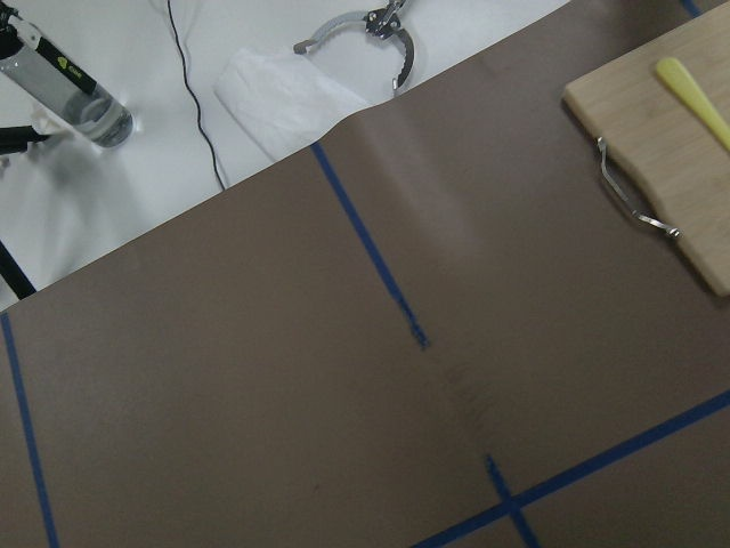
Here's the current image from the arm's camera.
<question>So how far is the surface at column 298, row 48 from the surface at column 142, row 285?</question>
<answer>approx 0.402 m</answer>
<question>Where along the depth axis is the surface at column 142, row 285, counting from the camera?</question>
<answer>Close to 0.567 m.</answer>
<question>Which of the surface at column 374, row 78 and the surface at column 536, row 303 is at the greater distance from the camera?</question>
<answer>the surface at column 374, row 78</answer>
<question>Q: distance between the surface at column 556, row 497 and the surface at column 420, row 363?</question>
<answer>Close to 0.152 m.</answer>
